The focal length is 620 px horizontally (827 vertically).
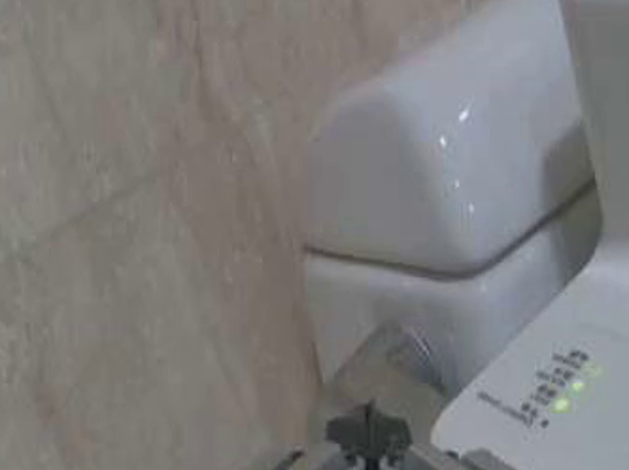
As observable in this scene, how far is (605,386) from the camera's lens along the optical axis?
19.7 cm

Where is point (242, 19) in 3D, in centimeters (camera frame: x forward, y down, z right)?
(33.6, -8.7, -3.9)

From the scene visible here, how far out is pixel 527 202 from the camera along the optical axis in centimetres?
27.7

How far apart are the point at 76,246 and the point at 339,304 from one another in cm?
14.0

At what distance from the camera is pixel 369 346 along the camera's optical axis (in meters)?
0.32

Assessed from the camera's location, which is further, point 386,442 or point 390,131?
point 390,131

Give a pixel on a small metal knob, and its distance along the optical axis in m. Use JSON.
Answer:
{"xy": [395, 350], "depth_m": 0.307}

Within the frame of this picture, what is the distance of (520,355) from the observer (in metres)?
0.22

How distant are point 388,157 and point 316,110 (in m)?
0.07

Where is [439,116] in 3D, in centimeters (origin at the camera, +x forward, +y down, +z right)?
(28.1, -4.1, 5.8)

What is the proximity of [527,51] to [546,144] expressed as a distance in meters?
0.04

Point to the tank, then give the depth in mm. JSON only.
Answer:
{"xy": [461, 168], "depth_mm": 275}

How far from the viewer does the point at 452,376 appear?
292mm

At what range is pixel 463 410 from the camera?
21.3 cm

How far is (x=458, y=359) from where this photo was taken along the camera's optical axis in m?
0.29

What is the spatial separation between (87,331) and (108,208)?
4.6 centimetres

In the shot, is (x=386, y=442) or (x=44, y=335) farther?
(x=44, y=335)

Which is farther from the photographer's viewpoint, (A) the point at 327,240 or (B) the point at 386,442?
(A) the point at 327,240

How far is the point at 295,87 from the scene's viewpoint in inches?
13.78
